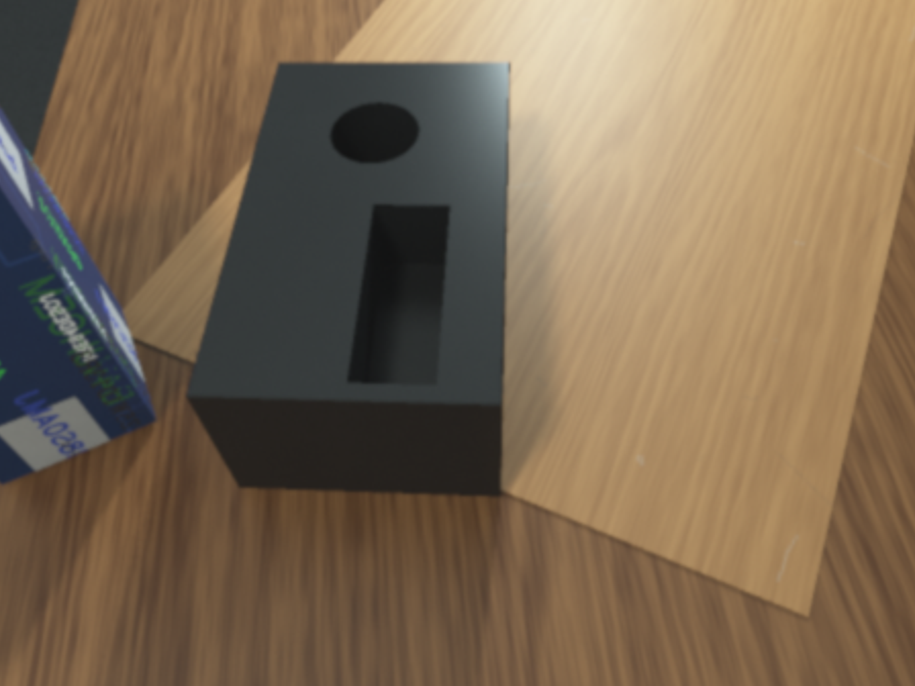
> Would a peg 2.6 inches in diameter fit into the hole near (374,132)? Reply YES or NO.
NO
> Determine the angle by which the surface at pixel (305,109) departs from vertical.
90 deg
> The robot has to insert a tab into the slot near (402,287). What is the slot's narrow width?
1.0 inches
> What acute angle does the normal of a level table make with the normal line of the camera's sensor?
34 deg
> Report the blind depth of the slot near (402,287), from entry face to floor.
1.2 inches
